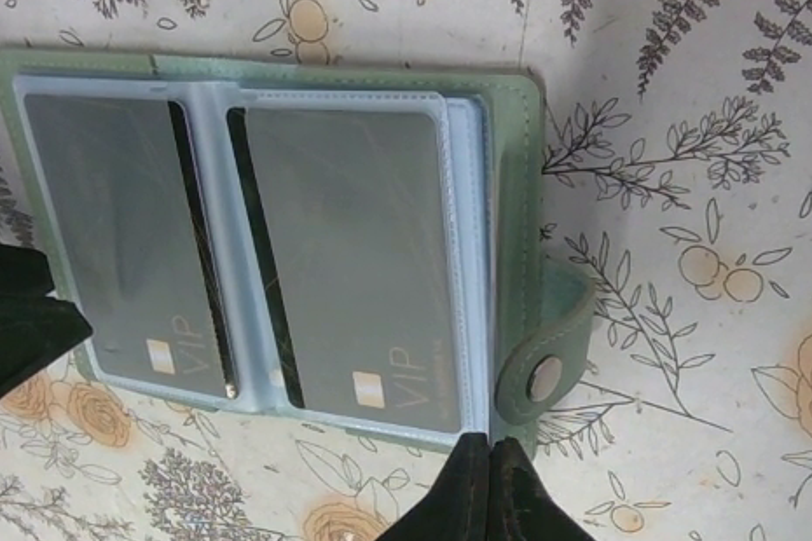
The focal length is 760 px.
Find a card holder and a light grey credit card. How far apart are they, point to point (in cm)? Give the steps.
Card holder: pixel (290, 212), depth: about 18.4 cm
Light grey credit card: pixel (116, 163), depth: about 19.9 cm
Difference in the image plane: about 5.3 cm
Depth difference = 19.9 - 18.4 = 1.5 cm
Total distance = sqrt(difference in the image plane^2 + depth difference^2) = sqrt(5.3^2 + 1.5^2) = 5.5 cm
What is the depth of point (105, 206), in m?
0.207
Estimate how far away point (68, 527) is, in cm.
31.3
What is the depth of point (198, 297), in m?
0.210
